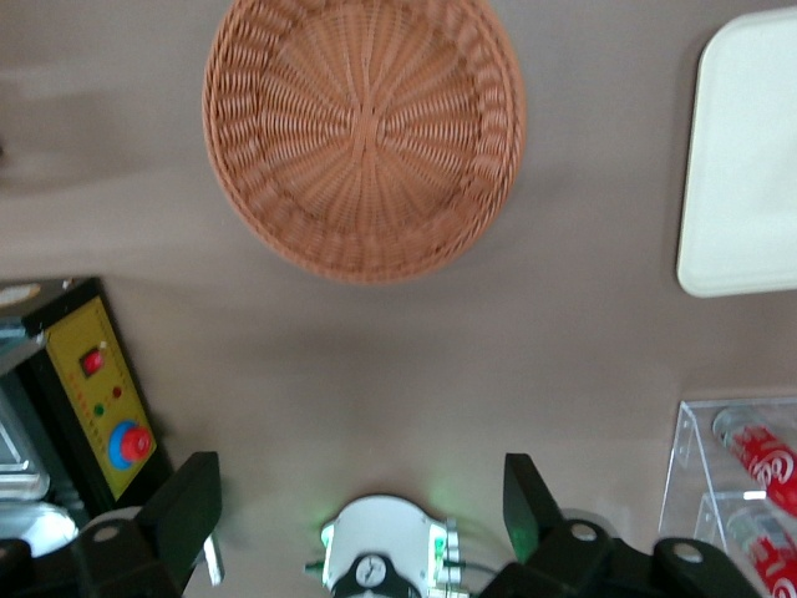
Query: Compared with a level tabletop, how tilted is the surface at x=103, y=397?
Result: approximately 88°
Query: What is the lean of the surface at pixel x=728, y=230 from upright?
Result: approximately 90°
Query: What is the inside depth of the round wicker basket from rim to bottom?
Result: approximately 47mm
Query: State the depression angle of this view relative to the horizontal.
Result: approximately 65°
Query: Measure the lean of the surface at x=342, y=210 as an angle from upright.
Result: approximately 87°
